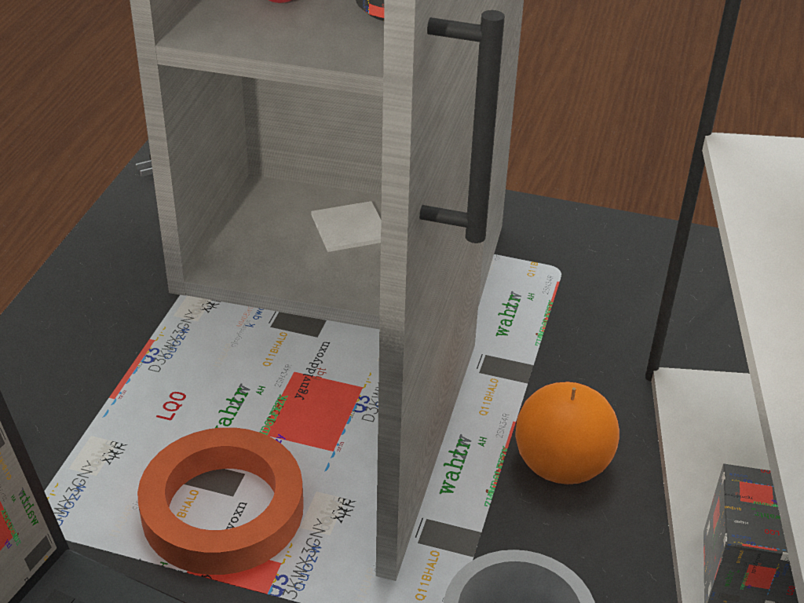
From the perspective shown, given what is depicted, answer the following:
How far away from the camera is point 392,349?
2.162 feet

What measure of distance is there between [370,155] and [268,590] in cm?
44.3

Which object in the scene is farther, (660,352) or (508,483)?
(660,352)

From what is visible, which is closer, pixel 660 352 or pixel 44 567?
pixel 44 567

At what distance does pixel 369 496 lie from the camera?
85.0 centimetres

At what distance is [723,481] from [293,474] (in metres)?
0.29

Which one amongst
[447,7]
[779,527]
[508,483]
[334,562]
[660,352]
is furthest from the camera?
[660,352]

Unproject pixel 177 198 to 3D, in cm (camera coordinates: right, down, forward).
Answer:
(-18.0, -8.3, 95.8)

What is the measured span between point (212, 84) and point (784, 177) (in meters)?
0.47

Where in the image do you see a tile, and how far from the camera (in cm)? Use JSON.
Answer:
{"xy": [348, 225], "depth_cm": 106.4}

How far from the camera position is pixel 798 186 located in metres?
0.76

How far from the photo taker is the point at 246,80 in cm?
106.4

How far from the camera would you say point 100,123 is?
2435 mm

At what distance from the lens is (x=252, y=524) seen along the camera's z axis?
2.618ft

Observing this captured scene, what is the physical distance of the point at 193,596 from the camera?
783mm

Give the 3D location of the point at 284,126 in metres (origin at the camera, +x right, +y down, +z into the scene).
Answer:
(-0.107, -0.160, 1.086)

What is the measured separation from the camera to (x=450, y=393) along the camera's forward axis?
880 millimetres

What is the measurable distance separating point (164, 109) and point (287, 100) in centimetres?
18.8
